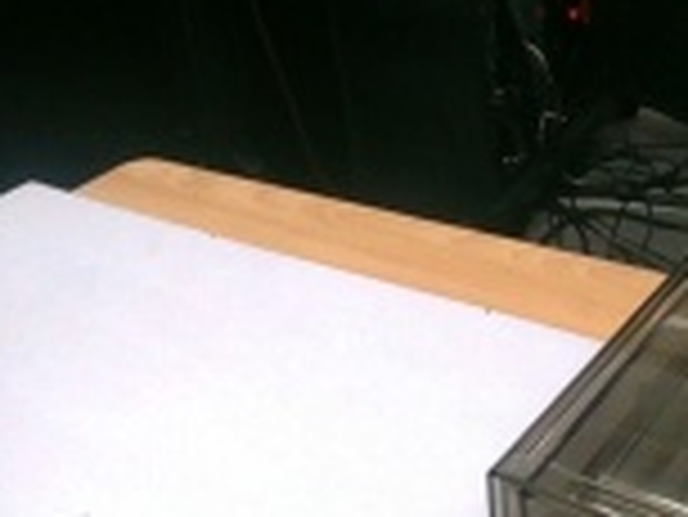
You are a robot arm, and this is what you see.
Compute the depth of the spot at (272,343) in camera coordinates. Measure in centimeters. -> Close to 50 centimeters.
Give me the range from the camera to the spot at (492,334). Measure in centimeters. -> The depth is 48 centimeters.
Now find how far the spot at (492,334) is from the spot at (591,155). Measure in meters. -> approx 1.86 meters
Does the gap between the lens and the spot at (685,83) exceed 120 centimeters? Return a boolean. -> True
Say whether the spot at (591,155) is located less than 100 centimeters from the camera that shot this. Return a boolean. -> False
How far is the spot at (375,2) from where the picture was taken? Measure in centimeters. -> Estimated at 181 centimeters.
